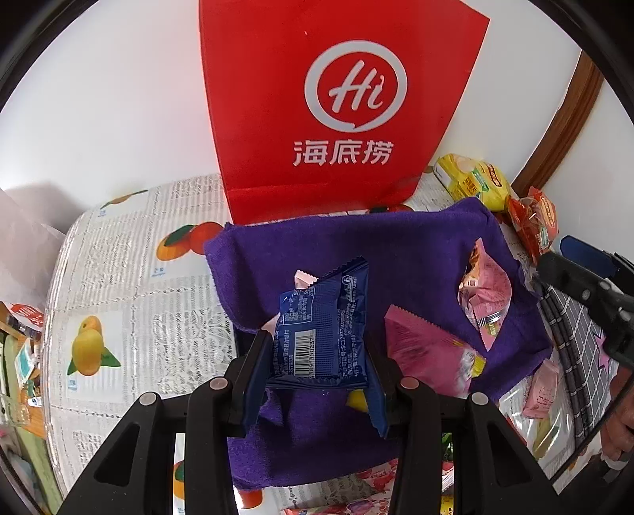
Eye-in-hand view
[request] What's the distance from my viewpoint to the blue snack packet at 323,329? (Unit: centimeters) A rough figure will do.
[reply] Around 11 cm.
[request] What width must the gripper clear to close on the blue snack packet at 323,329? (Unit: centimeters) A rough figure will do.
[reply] That'd be about 4 cm.
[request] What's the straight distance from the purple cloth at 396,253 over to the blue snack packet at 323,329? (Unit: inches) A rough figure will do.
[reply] The distance is about 7 in.
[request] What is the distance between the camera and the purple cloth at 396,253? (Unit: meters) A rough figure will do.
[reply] Its depth is about 0.25 m.
